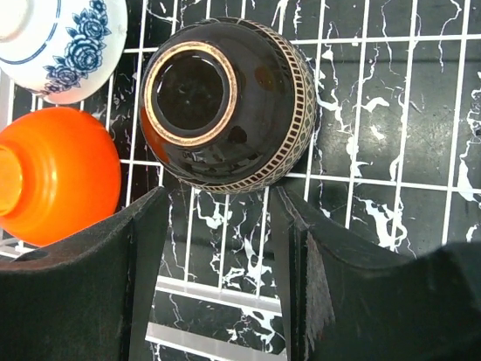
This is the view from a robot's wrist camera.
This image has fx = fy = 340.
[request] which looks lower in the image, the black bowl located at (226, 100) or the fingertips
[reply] The fingertips.
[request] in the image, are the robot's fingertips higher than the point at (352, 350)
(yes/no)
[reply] Yes.
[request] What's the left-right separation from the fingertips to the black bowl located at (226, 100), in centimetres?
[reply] Right 0.3 centimetres.
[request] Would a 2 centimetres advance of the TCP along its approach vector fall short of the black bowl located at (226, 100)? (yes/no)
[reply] Yes.
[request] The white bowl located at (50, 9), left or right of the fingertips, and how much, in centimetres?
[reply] Left 11.3 centimetres.
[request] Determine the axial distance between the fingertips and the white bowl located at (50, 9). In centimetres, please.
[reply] Approx. 13.6 centimetres.
